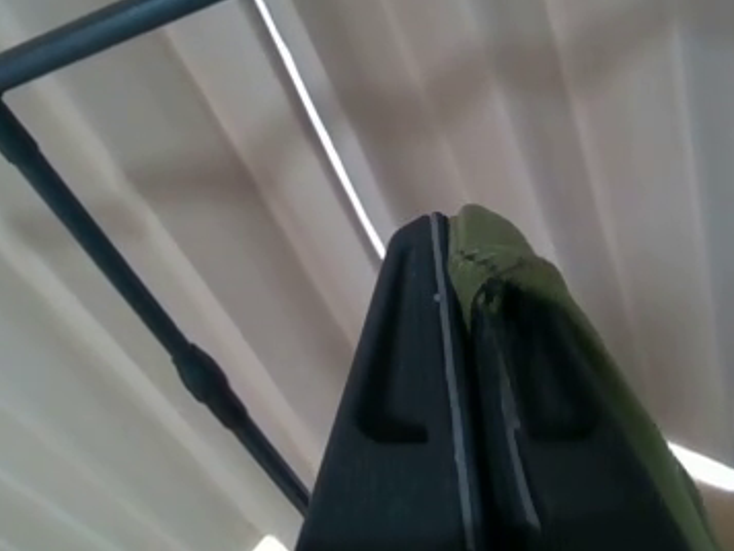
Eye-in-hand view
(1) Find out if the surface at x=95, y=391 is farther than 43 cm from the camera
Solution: Yep.
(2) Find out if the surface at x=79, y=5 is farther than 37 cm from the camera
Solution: Yep.
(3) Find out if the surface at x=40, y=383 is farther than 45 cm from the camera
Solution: Yep.
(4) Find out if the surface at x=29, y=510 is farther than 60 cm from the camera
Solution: Yep.
